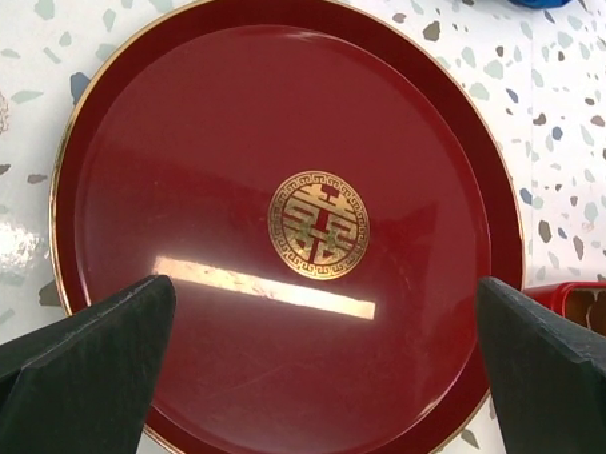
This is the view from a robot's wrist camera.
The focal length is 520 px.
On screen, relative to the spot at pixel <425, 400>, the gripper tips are higher.
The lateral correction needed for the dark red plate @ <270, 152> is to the left.
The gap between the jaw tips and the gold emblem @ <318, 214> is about 19 cm.
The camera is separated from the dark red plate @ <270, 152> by 33 cm.
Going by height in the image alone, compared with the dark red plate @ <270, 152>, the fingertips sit lower.
